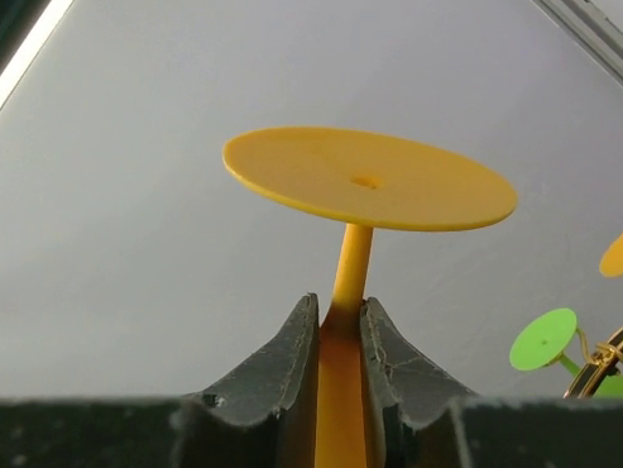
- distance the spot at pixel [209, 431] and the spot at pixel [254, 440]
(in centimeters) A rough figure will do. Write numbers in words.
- one centimetre
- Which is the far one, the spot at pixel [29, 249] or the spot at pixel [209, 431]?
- the spot at pixel [29, 249]
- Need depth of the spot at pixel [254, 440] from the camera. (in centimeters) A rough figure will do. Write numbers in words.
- five centimetres
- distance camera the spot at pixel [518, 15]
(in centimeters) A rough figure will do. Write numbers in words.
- sixty-three centimetres
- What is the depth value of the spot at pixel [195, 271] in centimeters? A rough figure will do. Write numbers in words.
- seventy-one centimetres
